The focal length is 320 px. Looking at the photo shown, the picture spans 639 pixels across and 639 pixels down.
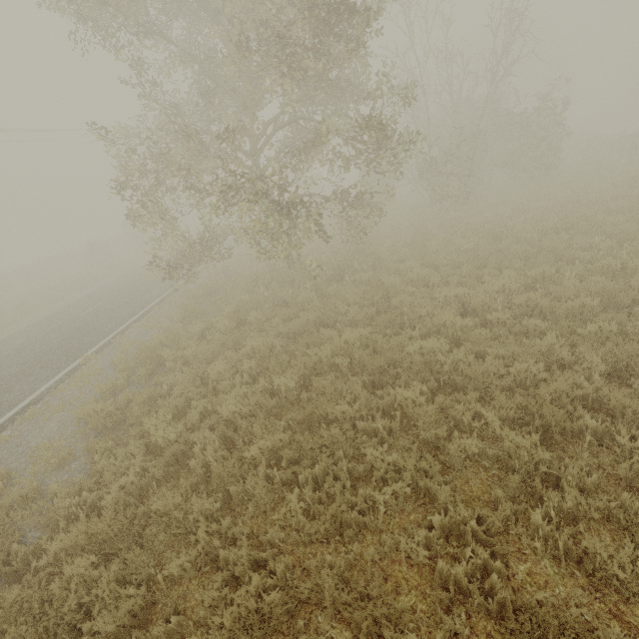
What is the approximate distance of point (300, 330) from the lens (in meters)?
8.58

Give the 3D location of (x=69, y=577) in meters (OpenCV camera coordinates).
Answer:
(-3.17, 3.27, 4.05)

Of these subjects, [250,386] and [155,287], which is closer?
[250,386]

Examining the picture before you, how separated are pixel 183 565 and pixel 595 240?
12653mm

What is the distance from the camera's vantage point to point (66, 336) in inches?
482

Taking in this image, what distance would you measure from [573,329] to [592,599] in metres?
4.60

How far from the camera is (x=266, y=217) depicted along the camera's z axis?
30.5 ft

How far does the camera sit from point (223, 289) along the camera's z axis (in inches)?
535

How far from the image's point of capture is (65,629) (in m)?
3.53

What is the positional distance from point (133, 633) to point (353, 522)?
8.30ft

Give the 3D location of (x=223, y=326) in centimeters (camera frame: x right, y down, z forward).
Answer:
(-287, 22, 952)

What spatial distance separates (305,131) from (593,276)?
11.4 m

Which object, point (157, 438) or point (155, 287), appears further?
point (155, 287)

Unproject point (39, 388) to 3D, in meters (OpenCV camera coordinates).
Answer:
(-7.80, 1.93, 8.90)

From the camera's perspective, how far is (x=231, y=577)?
374 centimetres

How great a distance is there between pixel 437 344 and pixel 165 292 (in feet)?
44.5

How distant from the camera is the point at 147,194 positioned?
10.6m

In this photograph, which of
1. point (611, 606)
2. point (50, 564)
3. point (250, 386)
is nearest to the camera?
point (611, 606)

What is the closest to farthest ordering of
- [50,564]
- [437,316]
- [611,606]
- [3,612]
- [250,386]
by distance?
[611,606] < [3,612] < [50,564] < [250,386] < [437,316]

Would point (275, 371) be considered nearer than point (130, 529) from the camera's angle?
No

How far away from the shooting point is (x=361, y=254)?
1455 centimetres

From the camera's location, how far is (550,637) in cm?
251
